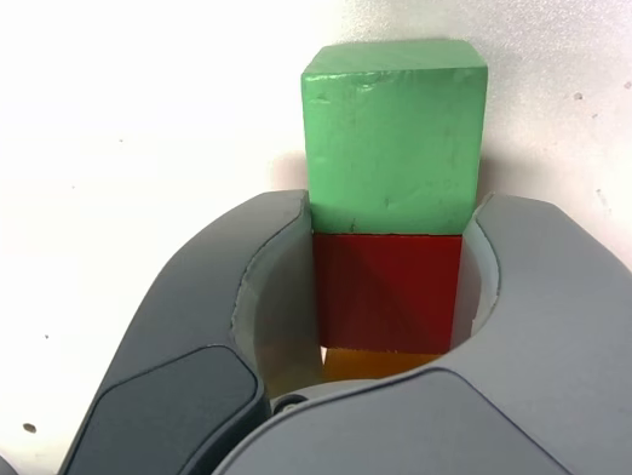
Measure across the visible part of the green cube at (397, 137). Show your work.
Physical span ≈ 3.8 cm
Endpoints: (305, 137), (481, 137)
Span in the image = 481 - 305 = 176 px
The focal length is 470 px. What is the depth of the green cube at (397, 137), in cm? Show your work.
Depth = focal length × physical span / span in the image = 470 × 3.8 / 176 = 10.1 cm
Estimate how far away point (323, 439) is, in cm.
5.7
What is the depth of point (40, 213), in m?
0.20
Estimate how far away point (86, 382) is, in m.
0.26
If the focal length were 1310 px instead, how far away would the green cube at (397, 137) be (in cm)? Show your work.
Depth = focal length × physical span / span in the image = 1310 × 3.8 / 176 = 28.3 cm
